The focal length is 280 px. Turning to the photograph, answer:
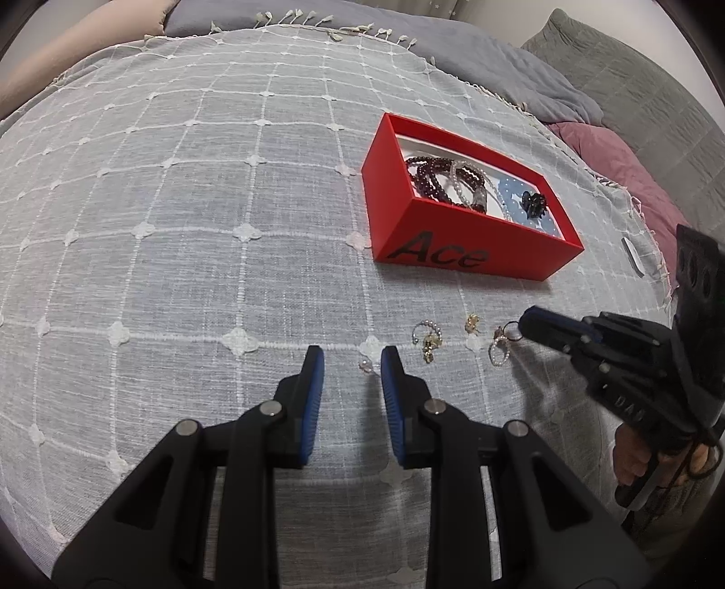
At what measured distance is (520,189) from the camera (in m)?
0.207

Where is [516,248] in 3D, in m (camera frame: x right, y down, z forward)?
(0.116, -0.026, 0.169)

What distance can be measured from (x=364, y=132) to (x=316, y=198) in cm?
11.4

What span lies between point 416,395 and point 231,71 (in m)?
0.427

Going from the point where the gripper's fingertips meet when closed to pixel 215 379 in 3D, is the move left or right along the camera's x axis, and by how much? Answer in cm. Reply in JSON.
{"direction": "left", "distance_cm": 6.5}

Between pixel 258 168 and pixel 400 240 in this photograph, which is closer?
pixel 400 240

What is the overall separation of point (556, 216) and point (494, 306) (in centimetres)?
11.8

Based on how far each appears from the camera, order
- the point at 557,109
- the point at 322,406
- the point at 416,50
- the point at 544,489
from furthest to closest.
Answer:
1. the point at 557,109
2. the point at 416,50
3. the point at 322,406
4. the point at 544,489

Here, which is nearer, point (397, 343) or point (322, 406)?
point (322, 406)

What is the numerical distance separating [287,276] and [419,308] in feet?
0.269

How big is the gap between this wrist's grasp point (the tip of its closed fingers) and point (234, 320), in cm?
6.2

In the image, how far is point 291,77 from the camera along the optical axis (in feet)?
0.953

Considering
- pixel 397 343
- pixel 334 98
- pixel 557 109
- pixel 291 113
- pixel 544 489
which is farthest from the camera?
pixel 557 109

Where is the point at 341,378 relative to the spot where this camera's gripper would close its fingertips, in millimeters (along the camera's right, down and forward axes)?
(-4, 12, 7)

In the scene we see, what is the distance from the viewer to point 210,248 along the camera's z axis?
0.495 ft

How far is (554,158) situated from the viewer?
1.257 ft

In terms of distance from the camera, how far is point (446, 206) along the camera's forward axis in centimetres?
13.3

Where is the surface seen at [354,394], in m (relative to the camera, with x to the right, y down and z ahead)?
(0.002, 0.055, 0.135)

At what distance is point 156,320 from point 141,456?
73 mm

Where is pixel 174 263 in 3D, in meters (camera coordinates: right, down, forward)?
(-0.103, -0.014, 0.140)

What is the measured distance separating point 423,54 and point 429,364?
68.6 centimetres

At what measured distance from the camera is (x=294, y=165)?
0.657 feet

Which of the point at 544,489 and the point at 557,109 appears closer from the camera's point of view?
the point at 544,489

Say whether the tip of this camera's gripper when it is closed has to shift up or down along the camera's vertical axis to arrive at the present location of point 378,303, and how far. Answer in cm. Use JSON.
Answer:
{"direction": "up", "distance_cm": 2.5}

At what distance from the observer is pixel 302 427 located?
0.074 m

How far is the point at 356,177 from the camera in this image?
211 mm

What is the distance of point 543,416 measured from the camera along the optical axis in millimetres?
153
